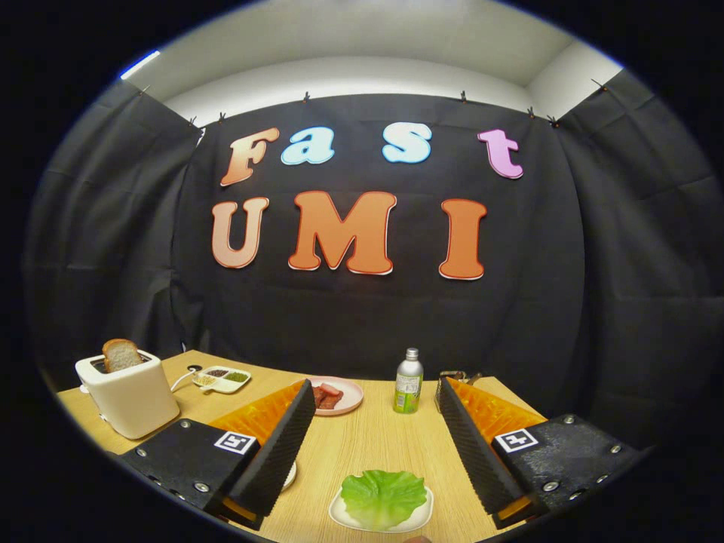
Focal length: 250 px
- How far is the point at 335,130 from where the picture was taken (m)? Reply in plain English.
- The camera is separated from the point at 335,130 by 0.893 m.
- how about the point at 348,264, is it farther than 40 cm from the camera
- Yep
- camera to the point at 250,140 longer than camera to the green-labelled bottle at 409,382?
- Yep
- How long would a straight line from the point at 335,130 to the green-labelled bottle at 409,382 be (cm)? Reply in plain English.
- Between the point at 335,130 and the green-labelled bottle at 409,382, the distance is 107.9 cm.
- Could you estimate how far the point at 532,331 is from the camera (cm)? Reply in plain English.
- The camera sees the point at 532,331 at a depth of 71.8 cm.
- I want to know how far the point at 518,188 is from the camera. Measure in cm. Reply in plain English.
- The point at 518,188 has a depth from the camera of 76.6 cm.
